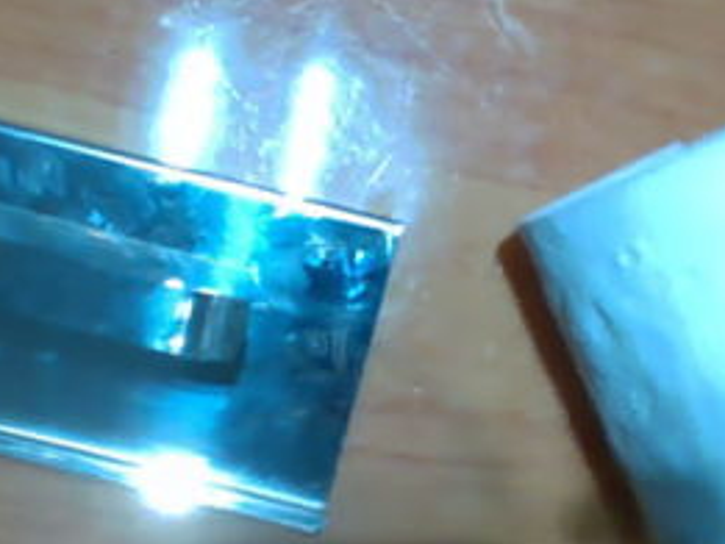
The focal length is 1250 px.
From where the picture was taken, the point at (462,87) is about 41.2 centimeters away.
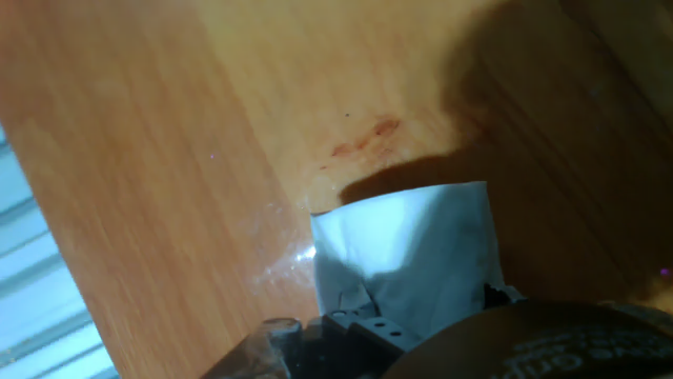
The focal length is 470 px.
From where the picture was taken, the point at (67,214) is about 34.2 centimeters away.
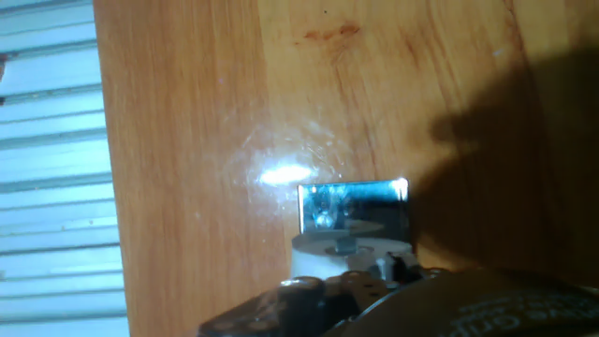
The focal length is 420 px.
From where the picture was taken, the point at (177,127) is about 41.4 centimeters away.
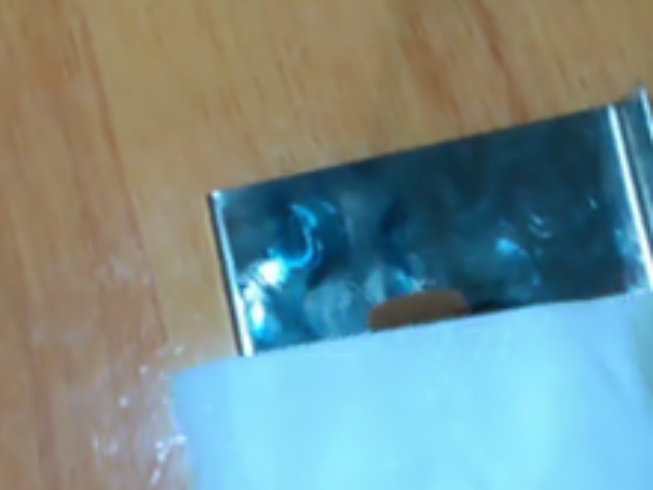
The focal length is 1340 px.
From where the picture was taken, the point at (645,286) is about 30.5 centimeters away.
